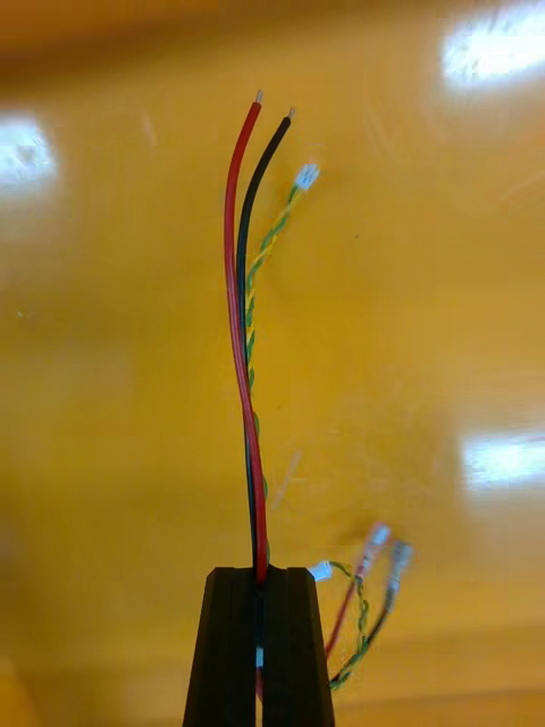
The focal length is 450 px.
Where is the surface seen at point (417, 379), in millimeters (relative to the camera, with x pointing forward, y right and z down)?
(142, 49, 5)

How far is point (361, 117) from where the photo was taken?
0.375ft

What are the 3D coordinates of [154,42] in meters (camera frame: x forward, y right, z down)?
(0.108, -0.026, -0.078)

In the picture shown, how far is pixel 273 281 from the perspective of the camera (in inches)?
5.17

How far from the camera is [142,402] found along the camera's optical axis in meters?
0.148

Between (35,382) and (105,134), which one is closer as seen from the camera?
(105,134)

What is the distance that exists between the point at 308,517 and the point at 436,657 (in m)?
0.096

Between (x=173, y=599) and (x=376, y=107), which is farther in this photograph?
(x=173, y=599)

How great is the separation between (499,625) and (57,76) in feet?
0.808

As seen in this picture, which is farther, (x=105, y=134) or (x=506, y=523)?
(x=506, y=523)

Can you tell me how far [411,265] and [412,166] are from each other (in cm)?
2.6

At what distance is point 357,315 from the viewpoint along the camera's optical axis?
0.442 ft

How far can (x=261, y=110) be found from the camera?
0.375 ft

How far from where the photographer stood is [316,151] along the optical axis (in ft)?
0.386

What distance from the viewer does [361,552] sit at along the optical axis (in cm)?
17.0

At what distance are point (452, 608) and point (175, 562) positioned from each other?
0.114m

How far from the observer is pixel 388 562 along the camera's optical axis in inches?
6.77

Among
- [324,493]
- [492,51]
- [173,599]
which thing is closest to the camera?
[492,51]

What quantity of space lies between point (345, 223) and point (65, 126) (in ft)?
0.259

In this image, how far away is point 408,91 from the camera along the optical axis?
0.367 feet

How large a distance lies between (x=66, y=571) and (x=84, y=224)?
5.34 inches

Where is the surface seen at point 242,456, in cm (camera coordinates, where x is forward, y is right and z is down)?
(15.4, -0.7, 3.2)

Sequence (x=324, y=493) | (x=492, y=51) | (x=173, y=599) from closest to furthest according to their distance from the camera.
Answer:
(x=492, y=51)
(x=324, y=493)
(x=173, y=599)
